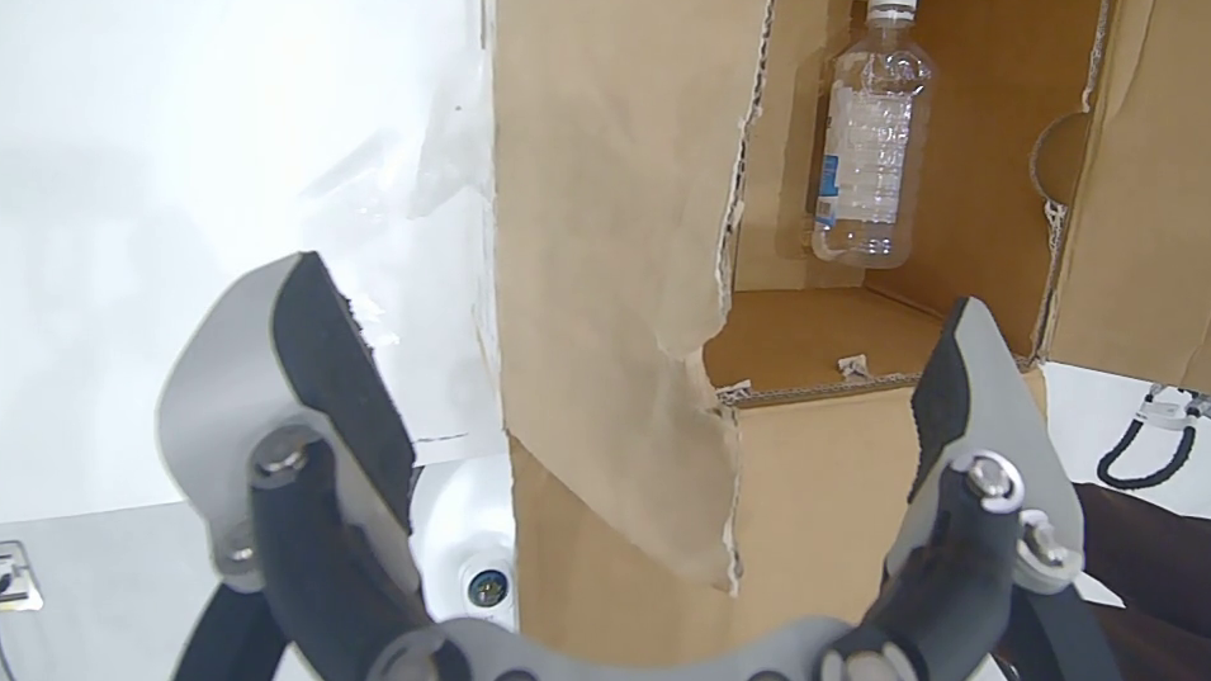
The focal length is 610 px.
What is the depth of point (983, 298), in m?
0.378
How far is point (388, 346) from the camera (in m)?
0.375
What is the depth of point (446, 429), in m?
0.400
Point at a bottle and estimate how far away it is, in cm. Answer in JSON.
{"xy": [866, 133], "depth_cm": 39.2}
